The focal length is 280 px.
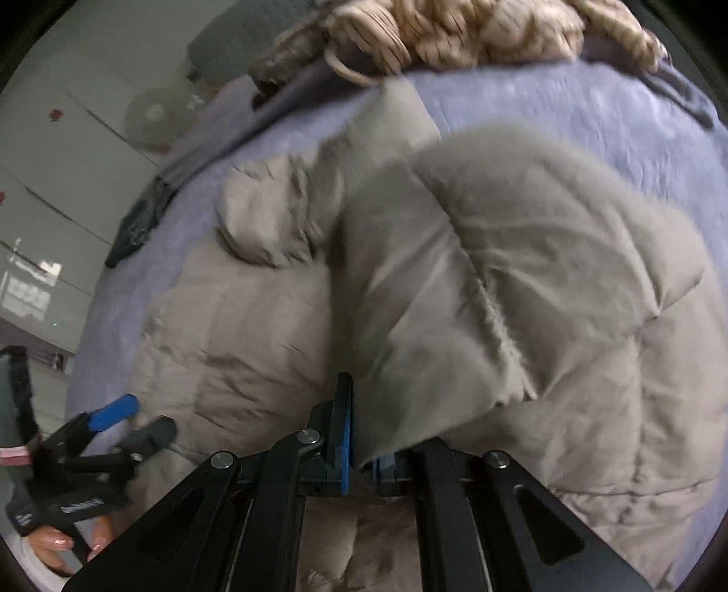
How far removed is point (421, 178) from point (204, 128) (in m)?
1.021

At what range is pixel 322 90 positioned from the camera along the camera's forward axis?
1.201 feet

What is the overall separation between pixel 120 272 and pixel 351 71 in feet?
2.397

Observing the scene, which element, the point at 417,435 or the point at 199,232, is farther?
the point at 199,232

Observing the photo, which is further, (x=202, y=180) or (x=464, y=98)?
(x=202, y=180)

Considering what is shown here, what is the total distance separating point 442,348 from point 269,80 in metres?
0.485

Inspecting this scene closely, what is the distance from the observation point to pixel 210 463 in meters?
0.060

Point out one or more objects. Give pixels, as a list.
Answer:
- jacket (546, 273)

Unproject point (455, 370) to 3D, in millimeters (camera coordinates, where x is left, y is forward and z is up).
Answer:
(-30, 79, -18)

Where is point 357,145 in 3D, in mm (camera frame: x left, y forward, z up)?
(-1, 134, 90)

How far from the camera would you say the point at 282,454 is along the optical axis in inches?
2.62

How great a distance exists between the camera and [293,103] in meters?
0.385

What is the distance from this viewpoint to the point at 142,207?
0.564m

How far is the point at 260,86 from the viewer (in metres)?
0.344

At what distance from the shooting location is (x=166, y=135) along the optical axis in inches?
54.02

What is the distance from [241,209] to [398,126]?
129 mm

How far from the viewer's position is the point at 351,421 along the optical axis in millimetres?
88

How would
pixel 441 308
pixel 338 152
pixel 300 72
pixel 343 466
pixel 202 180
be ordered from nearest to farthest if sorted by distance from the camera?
pixel 343 466, pixel 441 308, pixel 338 152, pixel 300 72, pixel 202 180
